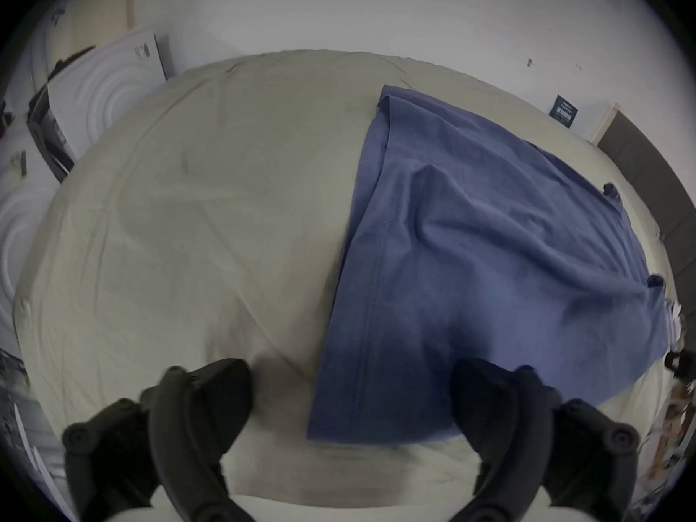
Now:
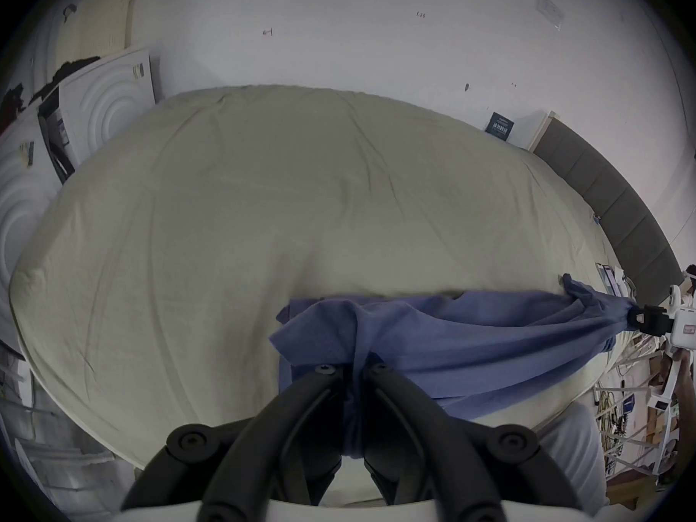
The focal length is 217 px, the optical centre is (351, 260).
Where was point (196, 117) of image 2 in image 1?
[194, 93]
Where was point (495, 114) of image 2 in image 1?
[559, 98]
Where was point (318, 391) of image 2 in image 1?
on the gripper
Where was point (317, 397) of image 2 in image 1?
on the gripper
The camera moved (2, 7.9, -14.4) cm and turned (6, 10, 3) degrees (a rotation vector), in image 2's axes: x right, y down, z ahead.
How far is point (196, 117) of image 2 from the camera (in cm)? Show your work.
Match in image 1: (194, 93)
Lens distortion: too large to triangulate
Estimated depth ≈ 39.5 cm
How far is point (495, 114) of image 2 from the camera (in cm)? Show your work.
Match in image 1: (559, 98)
Lens distortion: too large to triangulate
Estimated depth ≈ 86.8 cm
